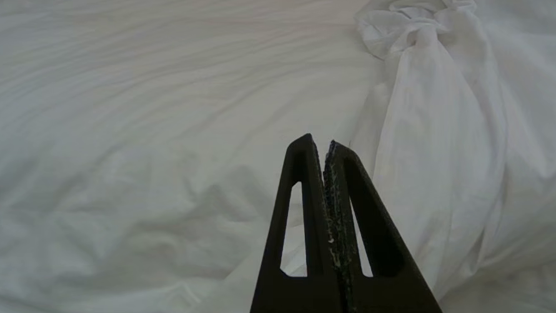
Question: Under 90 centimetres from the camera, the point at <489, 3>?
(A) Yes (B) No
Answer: A

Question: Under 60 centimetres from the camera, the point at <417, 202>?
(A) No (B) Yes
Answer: B

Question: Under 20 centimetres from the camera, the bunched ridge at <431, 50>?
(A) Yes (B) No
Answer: B

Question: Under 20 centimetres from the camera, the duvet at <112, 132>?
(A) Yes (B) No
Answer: B

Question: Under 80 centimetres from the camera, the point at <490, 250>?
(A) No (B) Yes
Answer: B

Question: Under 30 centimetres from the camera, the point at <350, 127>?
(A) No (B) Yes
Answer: A

